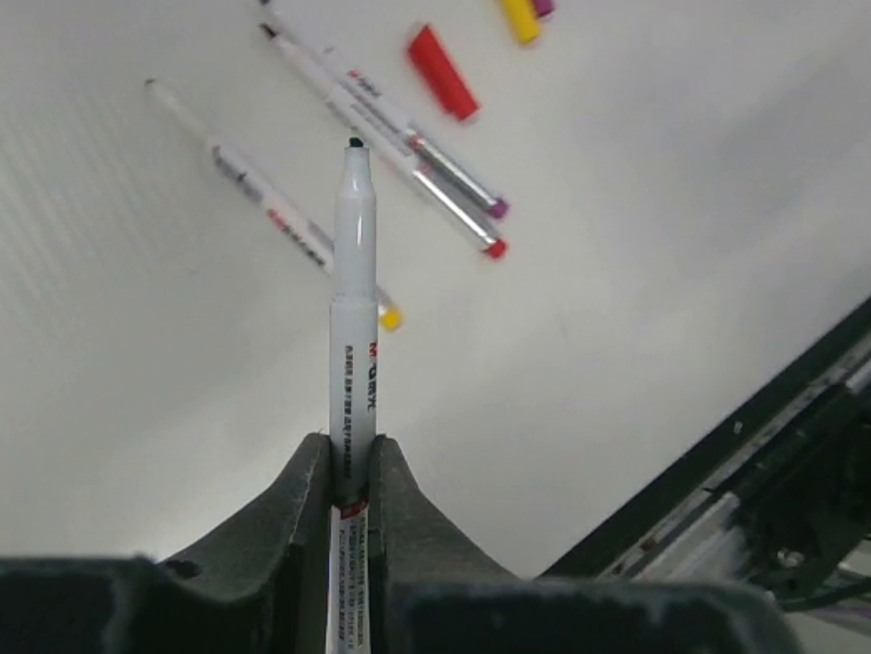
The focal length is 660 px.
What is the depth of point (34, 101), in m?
0.225
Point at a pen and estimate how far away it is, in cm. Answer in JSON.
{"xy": [353, 311], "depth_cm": 13.2}
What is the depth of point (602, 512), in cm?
32.1
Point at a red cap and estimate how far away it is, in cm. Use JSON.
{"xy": [427, 52], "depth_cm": 27.4}
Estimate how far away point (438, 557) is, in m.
0.081
